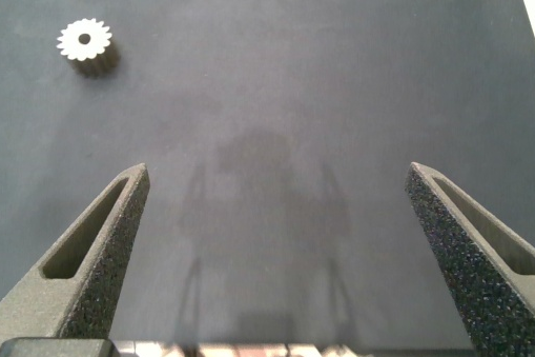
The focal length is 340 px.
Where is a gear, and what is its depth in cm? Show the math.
Position in the image: (86, 46)
Endpoints: (66, 56), (110, 40)
Span in the image = √((110 − 66)² + (56 − 40)²) = 47 px
Physical span ≈ 3.9 cm
Depth = focal length × physical span ÷ span in the image = 340 × 3.9 ÷ 47 = 28.2 cm
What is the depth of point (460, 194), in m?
0.105
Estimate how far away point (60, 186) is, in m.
0.273
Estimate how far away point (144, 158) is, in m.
0.281
